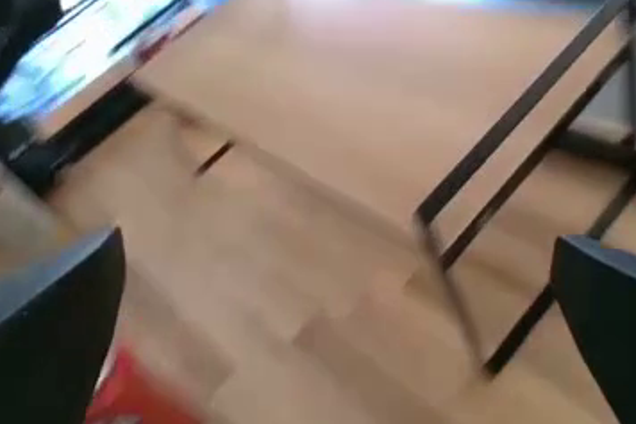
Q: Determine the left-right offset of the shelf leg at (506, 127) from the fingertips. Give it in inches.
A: For the shelf leg at (506, 127): 4.1 inches to the right.
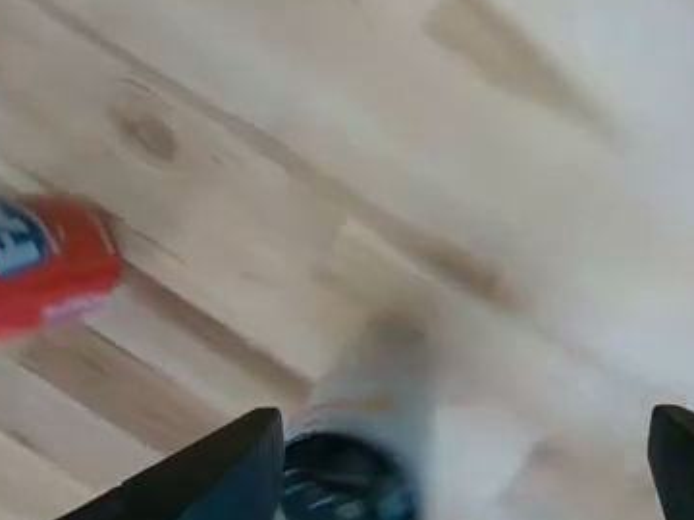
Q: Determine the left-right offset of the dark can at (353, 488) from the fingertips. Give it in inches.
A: For the dark can at (353, 488): 1.2 inches to the left.
